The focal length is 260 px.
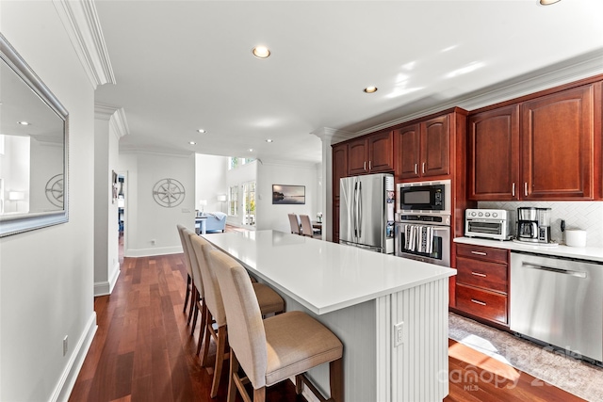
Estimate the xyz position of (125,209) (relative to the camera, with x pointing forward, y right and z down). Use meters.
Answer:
(5.83, -3.96, 0.19)

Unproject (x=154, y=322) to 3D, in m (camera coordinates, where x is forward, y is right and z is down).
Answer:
(2.69, -1.52, 1.26)

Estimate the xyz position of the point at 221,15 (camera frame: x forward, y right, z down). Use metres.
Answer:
(1.76, -0.54, -1.26)

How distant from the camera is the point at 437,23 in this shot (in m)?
1.82

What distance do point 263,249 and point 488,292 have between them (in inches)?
89.2

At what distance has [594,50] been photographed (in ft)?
6.98

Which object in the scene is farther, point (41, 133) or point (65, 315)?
point (65, 315)

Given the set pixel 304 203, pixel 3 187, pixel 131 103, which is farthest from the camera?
pixel 304 203

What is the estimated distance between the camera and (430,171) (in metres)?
3.07

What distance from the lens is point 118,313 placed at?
2.91 metres

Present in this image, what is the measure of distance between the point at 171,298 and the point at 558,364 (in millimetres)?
3901

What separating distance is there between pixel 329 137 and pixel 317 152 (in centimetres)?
215

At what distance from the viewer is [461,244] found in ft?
9.14

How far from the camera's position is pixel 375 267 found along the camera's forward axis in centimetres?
155

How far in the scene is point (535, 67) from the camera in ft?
7.84

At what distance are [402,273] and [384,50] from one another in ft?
5.94

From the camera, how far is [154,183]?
19.6ft

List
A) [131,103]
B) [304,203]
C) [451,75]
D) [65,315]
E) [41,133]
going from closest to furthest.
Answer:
[41,133]
[65,315]
[451,75]
[131,103]
[304,203]

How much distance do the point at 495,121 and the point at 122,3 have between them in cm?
343

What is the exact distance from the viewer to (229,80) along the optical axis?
269cm

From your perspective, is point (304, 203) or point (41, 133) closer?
point (41, 133)

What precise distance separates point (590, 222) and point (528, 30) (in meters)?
1.83
